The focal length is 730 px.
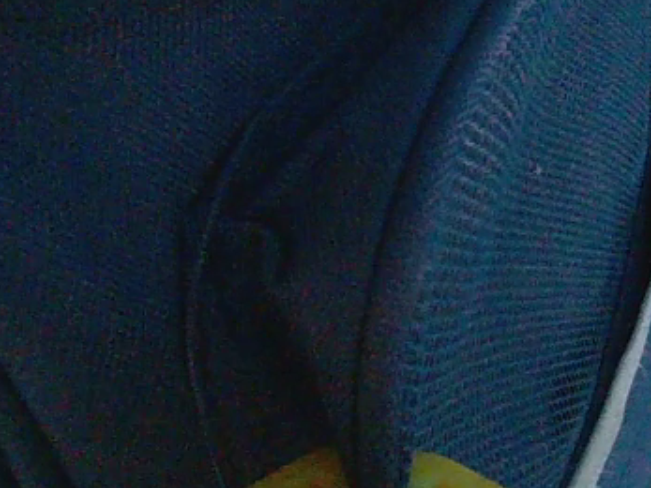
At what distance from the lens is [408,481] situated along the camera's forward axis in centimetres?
8.2

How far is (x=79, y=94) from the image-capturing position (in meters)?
0.101

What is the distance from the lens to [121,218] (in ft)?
0.355

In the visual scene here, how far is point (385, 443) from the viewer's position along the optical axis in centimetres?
8.1

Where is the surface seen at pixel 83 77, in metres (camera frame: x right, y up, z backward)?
(-0.033, 0.023, -0.101)

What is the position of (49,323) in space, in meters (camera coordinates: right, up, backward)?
(-0.038, -0.011, -0.103)

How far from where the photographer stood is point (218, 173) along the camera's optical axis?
116 mm

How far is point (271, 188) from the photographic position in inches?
4.58

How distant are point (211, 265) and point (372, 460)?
4.6 cm

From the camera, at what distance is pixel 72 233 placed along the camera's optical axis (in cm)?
10.4

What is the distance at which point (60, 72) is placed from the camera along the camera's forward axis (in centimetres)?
9.9

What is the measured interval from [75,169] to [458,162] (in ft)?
0.173

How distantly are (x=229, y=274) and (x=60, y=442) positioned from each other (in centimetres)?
3.3

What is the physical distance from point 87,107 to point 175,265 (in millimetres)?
27

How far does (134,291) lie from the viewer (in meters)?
0.110

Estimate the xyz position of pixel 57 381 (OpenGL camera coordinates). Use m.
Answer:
(-0.037, -0.019, -0.104)
